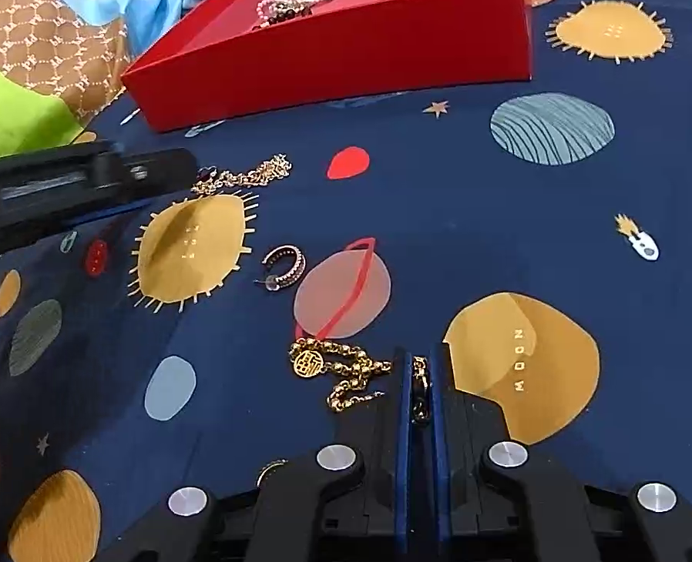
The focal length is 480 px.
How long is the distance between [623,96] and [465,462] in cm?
17.0

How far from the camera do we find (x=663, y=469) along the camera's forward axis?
0.298ft

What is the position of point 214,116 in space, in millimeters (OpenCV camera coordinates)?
(-81, -96, 267)

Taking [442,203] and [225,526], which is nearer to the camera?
[225,526]

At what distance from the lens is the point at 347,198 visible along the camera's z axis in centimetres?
18.8

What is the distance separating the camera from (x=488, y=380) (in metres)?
0.12

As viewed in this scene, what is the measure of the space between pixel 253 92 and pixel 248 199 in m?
0.07

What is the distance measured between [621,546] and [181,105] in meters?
0.29

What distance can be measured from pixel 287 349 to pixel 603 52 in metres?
0.20

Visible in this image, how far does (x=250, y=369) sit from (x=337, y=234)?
0.06 m

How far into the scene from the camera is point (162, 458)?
5.79 inches

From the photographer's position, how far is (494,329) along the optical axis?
0.432 ft

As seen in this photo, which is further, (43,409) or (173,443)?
(43,409)

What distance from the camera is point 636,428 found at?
99 millimetres

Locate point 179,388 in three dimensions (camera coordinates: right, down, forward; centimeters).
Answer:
(-6.0, 3.9, 16.2)

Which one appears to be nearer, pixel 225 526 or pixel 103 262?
pixel 225 526

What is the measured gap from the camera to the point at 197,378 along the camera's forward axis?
162 millimetres

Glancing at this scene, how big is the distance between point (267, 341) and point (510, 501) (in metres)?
0.11

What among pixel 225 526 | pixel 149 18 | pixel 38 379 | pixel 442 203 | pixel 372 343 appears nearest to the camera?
pixel 225 526

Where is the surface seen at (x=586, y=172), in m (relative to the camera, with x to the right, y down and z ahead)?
(0.085, -0.038, 0.151)

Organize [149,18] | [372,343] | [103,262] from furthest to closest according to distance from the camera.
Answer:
1. [149,18]
2. [103,262]
3. [372,343]

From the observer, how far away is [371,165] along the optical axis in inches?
7.64

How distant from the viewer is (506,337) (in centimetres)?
12.9
